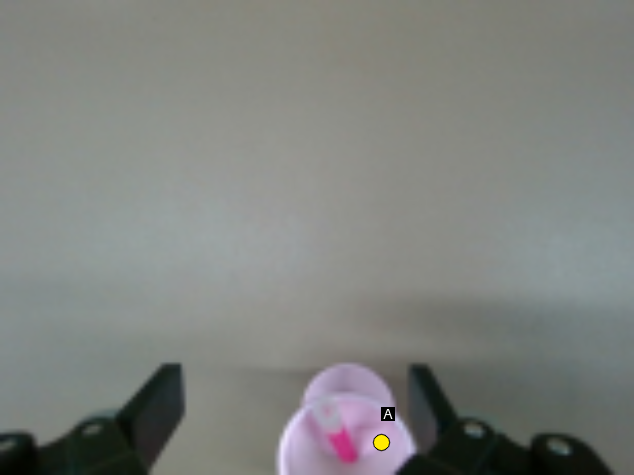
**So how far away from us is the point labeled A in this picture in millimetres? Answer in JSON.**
{"result_mm": 323}

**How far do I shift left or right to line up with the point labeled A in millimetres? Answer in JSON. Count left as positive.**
{"left_mm": -62}

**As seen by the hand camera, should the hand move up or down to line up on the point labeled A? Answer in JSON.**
{"result": "down"}

